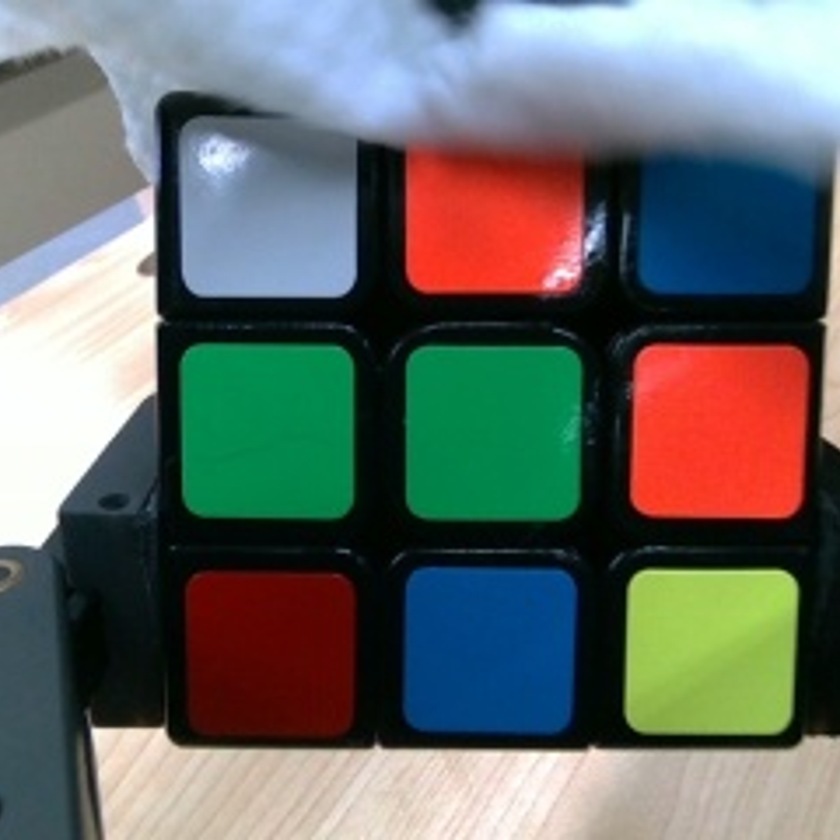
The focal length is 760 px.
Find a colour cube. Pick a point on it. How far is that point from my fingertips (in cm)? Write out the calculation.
Where the fingertips would meet: at (437, 433), depth: about 11.2 cm
Colour cube: at (491, 341), depth: about 7.1 cm
Forward = object depth - fingertip depth = 7.1 - 11.2 = -4.1 cm
Right of the fingertips: about 0.2 cm
Down from the fingertips: about -0.9 cm
Straight-line distance = sqrt(forward^2 + right^2 + down^2) = sqrt((-4.1)^2 + 0.2^2 + (-0.9)^2) = 4.2 cm
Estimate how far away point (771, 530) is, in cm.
7.2
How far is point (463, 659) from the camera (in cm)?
7.4
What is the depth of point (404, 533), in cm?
7.4
